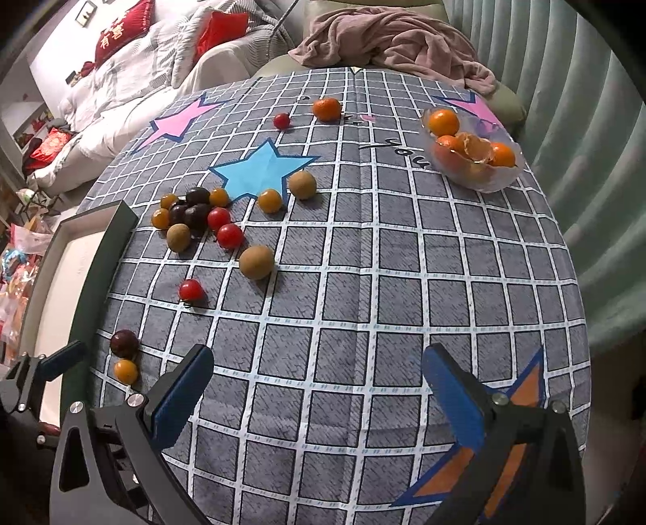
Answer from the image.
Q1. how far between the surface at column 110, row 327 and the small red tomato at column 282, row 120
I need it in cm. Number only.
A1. 31.6

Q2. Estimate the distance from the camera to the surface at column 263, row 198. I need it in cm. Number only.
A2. 20.8

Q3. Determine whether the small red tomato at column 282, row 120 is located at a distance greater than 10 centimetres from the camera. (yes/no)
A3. yes

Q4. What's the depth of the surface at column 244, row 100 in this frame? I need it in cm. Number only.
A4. 36.6

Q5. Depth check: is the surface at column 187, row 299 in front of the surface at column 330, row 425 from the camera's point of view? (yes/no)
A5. no

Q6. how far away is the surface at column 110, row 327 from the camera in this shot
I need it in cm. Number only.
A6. 18.0

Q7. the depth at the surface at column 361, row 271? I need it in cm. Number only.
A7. 18.4

